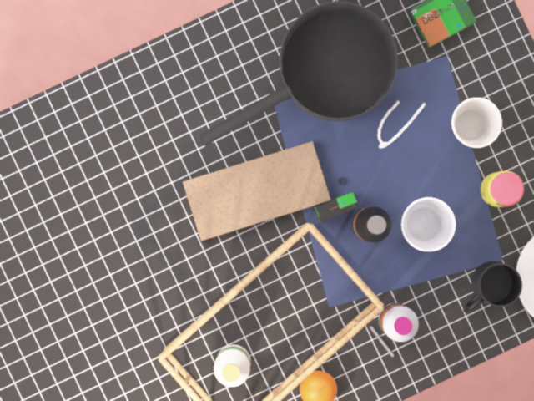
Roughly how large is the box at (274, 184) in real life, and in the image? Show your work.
True size ≈ 23.3 cm
Edge pixels: (192, 211), (321, 170)
Apparent size = √((321 − 192)² + (211 − 170)²) = 135 px
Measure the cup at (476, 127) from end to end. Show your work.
True size ≈ 8.4 cm
Edge pixels: (476, 98), (476, 147)
Apparent size = 147 − 98 = 49 px
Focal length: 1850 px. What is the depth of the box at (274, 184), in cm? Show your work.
Distance = focal length × true size / apparent size = 1850 × 23.3 / 135 = 319.3 cm
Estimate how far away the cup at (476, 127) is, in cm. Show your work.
Distance = focal length × true size / apparent size = 1850 × 8.4 / 49 = 317.1 cm
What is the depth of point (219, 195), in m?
3.192
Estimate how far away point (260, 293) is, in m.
3.226
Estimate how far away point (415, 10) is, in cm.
320.1
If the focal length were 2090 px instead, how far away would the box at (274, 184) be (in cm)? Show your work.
Distance = focal length × true size / apparent size = 2090 × 23.3 / 135 = 360.7 cm
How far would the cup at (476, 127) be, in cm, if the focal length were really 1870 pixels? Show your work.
Distance = focal length × true size / apparent size = 1870 × 8.4 / 49 = 320.6 cm
